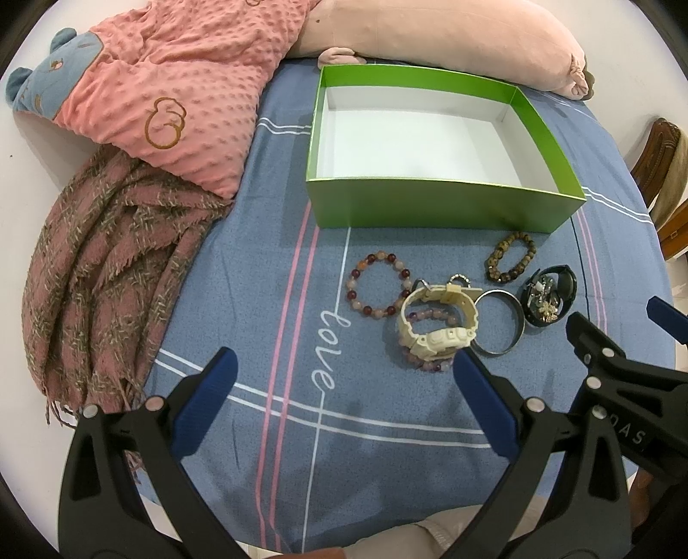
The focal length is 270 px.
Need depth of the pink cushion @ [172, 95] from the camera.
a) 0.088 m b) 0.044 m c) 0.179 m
c)

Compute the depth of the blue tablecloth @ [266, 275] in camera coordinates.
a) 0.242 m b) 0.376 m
a)

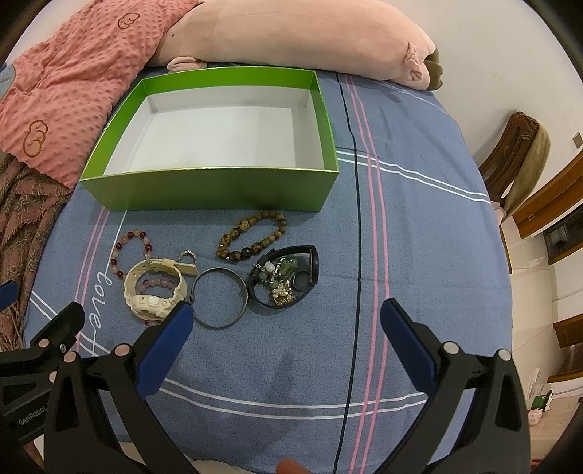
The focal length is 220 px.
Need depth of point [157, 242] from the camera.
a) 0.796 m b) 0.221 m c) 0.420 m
b)

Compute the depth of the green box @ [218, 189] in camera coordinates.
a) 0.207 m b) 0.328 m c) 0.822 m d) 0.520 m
a)

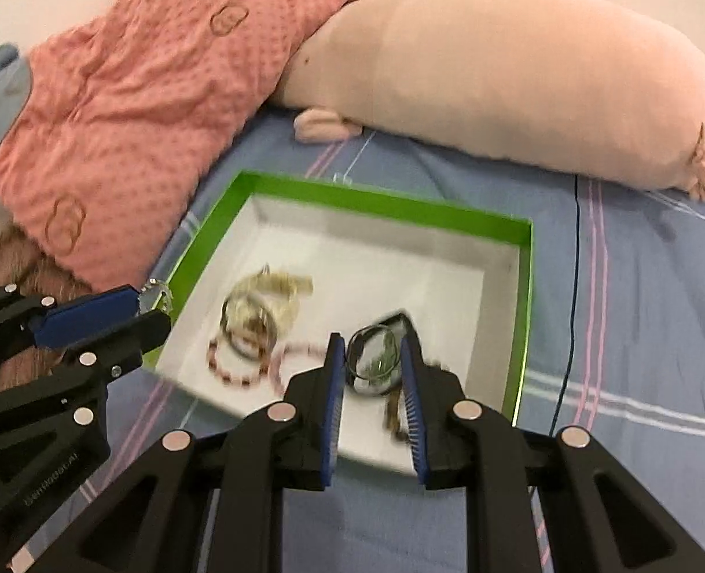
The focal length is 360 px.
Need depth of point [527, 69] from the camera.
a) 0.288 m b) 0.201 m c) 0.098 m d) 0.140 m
a)

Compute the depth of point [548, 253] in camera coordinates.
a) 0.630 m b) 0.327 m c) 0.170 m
b)

